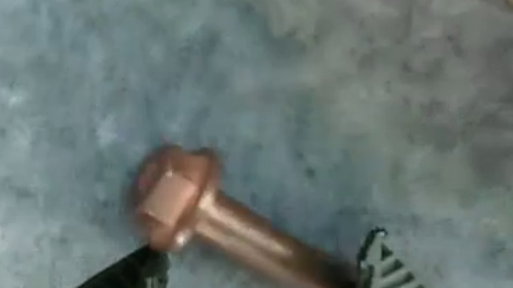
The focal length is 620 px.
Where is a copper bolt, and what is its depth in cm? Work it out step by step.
Pixel: (178, 201)
Edge pixels: (137, 182), (324, 253)
Size in pixels = sqrt((324 - 137)^2 + (253 - 182)^2) = 200 px
Actual size: about 4.4 cm
Depth = focal length * actual size / size in pixels = 620 * 4.4 / 200 = 13.6 cm
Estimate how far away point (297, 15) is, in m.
0.12
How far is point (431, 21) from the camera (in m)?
0.12
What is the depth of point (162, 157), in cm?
12.8
